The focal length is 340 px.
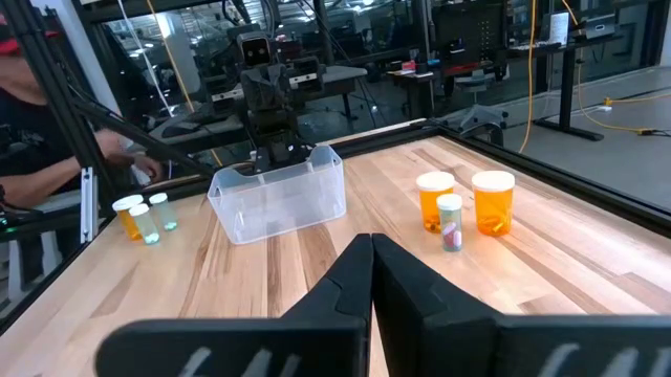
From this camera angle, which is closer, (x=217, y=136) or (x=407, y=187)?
(x=407, y=187)

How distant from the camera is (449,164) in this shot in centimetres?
60.8

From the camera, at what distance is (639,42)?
4380 mm

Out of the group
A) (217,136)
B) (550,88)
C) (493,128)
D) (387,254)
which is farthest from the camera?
(550,88)

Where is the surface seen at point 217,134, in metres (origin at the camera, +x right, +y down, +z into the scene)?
(-0.387, -0.166, 1.038)

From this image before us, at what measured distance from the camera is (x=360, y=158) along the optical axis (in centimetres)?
72.8

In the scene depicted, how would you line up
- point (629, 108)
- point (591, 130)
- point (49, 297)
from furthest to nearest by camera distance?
point (629, 108), point (591, 130), point (49, 297)

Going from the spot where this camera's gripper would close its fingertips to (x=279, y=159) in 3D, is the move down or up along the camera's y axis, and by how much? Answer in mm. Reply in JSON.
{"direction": "up", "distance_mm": 66}

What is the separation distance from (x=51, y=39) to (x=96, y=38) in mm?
3080

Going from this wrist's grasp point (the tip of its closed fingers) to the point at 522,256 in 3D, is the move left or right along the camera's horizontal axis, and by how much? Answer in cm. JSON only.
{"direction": "right", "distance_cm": 17.6}

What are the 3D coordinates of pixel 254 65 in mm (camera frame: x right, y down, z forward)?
(-136, -187, 514)

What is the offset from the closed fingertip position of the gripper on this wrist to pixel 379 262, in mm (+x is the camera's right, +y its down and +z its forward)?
(-2, 0, -24)

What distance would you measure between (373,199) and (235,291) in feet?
0.817

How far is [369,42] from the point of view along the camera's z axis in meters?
3.498

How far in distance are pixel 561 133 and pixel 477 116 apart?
31.49 inches

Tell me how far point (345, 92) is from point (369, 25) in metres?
2.724

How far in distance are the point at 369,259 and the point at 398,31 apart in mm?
3846

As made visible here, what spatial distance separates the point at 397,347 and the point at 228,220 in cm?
44.3

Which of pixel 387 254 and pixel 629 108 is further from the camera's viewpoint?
pixel 629 108

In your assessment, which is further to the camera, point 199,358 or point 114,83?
point 114,83

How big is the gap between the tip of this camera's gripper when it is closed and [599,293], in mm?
286

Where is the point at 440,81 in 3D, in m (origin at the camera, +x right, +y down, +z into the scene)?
(0.720, -0.795, 2.501)

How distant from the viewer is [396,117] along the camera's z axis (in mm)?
3681

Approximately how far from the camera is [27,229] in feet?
2.210

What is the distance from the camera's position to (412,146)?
0.741 metres

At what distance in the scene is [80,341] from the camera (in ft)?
1.166

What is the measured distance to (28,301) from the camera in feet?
1.457
